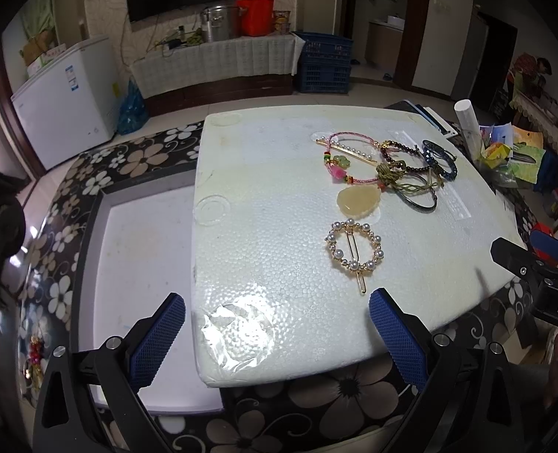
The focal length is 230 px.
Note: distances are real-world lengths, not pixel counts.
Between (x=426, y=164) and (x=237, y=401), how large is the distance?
0.309m

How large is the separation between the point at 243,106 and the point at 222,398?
1.621m

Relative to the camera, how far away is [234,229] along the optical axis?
15.5cm

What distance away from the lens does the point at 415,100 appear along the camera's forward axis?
5.981 ft

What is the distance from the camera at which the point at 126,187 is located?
281 millimetres

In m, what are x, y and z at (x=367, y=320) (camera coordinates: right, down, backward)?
(0.052, 0.055, -0.118)

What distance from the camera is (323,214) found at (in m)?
0.162

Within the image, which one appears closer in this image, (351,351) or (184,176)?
(351,351)

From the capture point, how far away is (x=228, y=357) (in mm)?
107

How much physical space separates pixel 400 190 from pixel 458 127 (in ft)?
2.102

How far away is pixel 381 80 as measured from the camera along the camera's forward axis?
2.048 meters

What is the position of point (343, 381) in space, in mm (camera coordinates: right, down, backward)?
(61, 145, -171)

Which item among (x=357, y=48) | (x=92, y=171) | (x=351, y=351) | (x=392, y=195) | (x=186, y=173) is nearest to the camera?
(x=351, y=351)

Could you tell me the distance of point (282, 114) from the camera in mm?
255

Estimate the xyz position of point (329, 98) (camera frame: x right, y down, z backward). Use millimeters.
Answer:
(389, -998, -1545)

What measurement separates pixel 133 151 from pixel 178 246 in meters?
0.293

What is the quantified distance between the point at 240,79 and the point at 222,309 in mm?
1677

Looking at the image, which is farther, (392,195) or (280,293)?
(392,195)

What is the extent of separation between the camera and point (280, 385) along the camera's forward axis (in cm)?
17.1

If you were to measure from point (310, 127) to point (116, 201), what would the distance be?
0.997 ft

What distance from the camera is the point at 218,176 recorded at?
187mm

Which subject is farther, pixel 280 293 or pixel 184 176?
pixel 184 176

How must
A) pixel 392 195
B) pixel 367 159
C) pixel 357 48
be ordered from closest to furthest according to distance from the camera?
1. pixel 392 195
2. pixel 367 159
3. pixel 357 48
